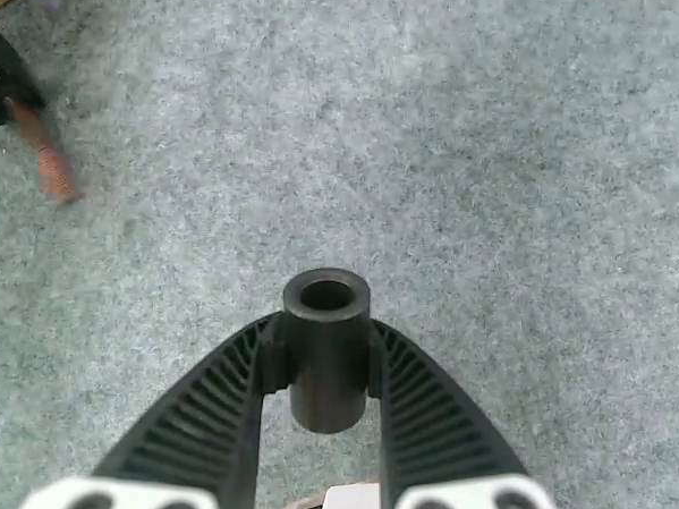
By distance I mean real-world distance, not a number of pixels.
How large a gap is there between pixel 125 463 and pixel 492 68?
232 millimetres

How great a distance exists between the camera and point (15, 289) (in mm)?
264

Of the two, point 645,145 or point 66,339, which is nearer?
point 645,145

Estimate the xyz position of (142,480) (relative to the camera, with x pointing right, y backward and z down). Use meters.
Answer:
(-0.030, -0.079, 0.034)

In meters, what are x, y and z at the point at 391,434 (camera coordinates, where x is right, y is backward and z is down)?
(0.009, -0.093, 0.033)

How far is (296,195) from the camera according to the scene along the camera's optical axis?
25.3 centimetres

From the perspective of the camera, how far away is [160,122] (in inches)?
10.28

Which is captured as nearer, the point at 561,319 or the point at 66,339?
the point at 561,319

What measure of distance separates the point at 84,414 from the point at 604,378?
0.250m

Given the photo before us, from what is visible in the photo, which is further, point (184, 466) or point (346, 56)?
point (346, 56)

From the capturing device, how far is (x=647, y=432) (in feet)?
0.763

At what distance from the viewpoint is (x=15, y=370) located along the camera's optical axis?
0.860 ft

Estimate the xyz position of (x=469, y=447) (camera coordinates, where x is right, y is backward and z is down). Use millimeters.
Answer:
(22, -88, 33)

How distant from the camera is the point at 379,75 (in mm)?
252

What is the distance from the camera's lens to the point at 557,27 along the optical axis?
0.245 m

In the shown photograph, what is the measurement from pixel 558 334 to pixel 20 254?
0.878 feet

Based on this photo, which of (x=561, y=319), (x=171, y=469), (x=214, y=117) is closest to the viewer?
(x=171, y=469)

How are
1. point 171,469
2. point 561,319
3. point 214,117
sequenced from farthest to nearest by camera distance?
point 214,117 → point 561,319 → point 171,469

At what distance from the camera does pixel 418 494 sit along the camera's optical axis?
0.077m

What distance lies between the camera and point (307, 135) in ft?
0.834

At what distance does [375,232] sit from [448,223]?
3.5 cm

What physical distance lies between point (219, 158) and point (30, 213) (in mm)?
101

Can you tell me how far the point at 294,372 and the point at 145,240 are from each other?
16.4 centimetres
